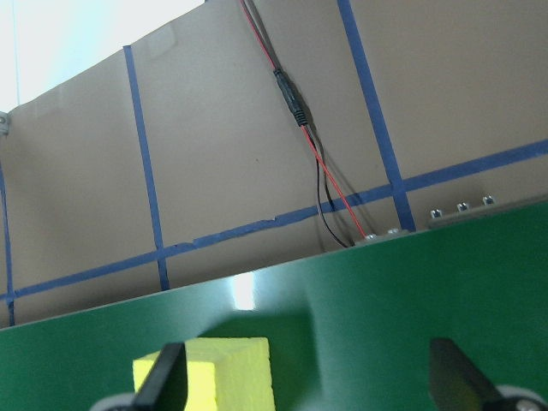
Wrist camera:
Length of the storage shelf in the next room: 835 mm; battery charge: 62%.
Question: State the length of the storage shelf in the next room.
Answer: The storage shelf in the next room is 835 mm long.

Question: Based on this photo, what's the distance between the spot at pixel x=289, y=158 and the spot at pixel x=205, y=311?
Answer: About 14.7 cm.

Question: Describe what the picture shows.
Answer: A bright yellow block sits on a dark green surface between two dark, blurry gripper fingers, with a beige area marked by blue lines and red and black wires beyond it.

Question: From where this photo was taken, how far away is the spot at pixel x=299, y=185?
Answer: 34.4 cm or so.

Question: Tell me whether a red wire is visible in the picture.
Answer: Yes, there is one.

Question: Does the spot at pixel x=278, y=228 or the yellow block at x=210, y=376 sit farther from the camera?
Answer: The spot at pixel x=278, y=228, I'd say.

